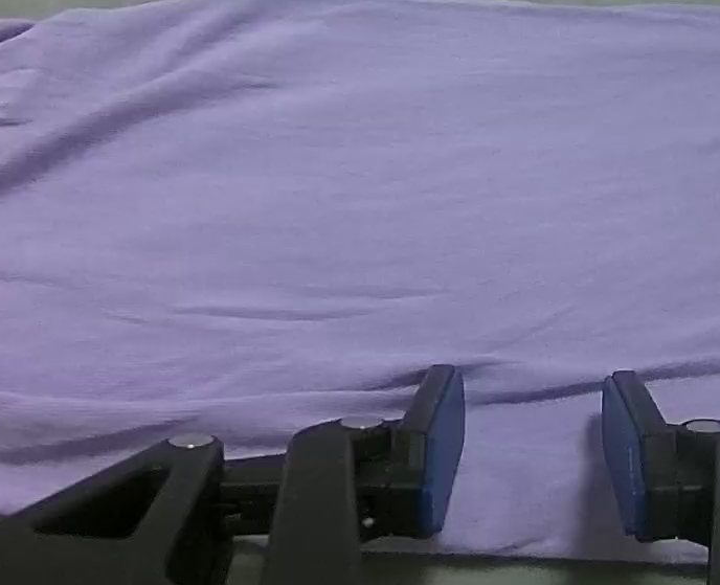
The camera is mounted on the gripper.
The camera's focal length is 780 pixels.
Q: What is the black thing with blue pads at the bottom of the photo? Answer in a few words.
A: A robot-style gripper
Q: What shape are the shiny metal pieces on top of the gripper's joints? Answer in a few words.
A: Round, like flat discs
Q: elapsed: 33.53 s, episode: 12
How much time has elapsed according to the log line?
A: The elapsed time is 33.53 seconds.
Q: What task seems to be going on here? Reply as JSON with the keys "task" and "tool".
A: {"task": "handling or folding a piece of fabric", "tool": "two-finger gripper"}
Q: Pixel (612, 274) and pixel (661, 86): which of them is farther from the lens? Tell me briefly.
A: Pixel (661, 86) is further away.
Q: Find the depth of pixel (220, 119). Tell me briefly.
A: That's 195 mm.
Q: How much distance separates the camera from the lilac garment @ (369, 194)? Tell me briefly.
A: I'd say 191 mm.
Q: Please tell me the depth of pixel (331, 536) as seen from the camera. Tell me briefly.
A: Depth: 78 mm.
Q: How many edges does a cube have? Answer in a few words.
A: Twelve edges
